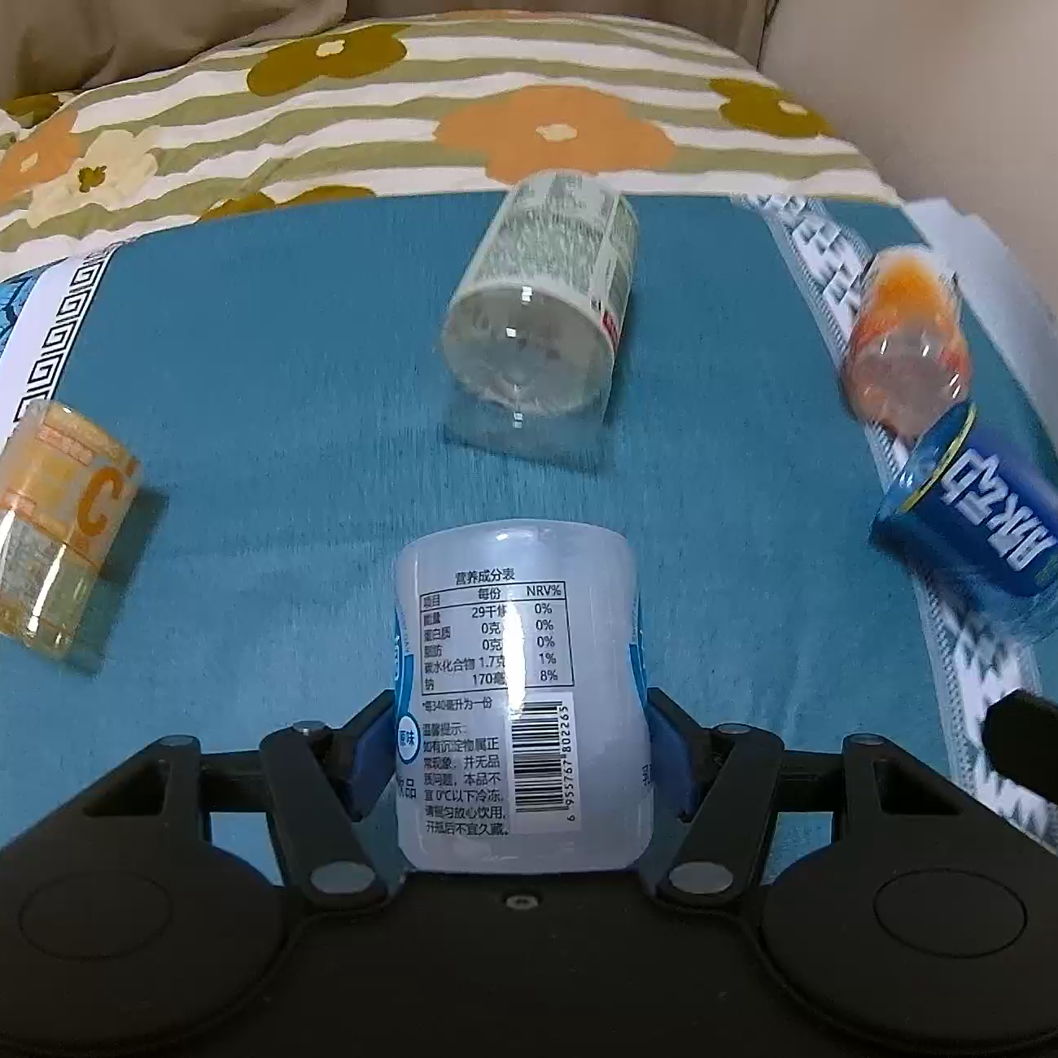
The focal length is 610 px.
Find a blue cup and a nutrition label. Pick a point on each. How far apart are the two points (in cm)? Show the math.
Blue cup: pixel (966, 504), depth ≈ 17.3 cm
Nutrition label: pixel (496, 688), depth ≈ 11.5 cm
Gap across the image ≈ 16.9 cm
Depth gap = 17.3 - 11.5 = 5.8 cm
Distance = √(gap across the image² + depth gap²) = √(16.9² + 5.8²) = 17.9 cm
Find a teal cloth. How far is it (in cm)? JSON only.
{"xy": [260, 354], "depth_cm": 24.0}
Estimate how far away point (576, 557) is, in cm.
12.3
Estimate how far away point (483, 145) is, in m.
0.60
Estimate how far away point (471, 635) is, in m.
0.12
